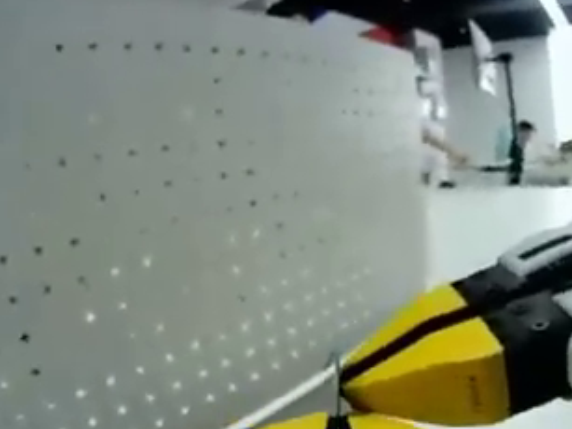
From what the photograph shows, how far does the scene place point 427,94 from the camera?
14.457 feet

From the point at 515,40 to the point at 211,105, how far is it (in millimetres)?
5657

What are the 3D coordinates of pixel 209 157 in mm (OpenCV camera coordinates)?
(-60, -44, 302)

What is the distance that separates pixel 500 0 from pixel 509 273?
5.066 metres

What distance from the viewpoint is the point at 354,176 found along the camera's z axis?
0.421 metres

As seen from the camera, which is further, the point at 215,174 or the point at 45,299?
the point at 215,174

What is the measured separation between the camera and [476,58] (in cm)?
175.4

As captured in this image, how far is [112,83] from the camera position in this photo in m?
0.244

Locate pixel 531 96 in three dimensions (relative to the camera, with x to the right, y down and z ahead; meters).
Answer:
(3.173, -1.597, 4.303)

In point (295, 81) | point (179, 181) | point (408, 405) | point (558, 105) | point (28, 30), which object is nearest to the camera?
point (408, 405)

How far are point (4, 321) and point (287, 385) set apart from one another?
0.885ft

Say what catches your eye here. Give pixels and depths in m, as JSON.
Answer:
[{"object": "white pegboard mounting plate", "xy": [101, 256], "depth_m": 0.247}]

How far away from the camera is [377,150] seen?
1.464 ft

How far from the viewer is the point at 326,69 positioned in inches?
15.11

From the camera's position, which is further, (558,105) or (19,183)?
(558,105)

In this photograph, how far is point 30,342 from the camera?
8.33 inches

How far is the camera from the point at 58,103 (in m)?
0.220

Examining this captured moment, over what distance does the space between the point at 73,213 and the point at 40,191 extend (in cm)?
2.8
